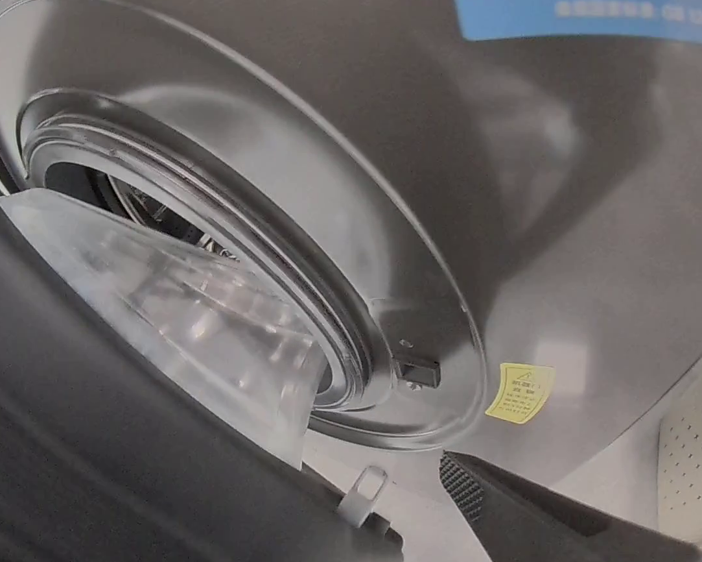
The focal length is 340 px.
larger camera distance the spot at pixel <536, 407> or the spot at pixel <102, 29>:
The spot at pixel <536, 407>
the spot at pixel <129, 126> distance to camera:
110 millimetres
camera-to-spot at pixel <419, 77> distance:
57 millimetres
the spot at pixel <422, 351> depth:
148 millimetres
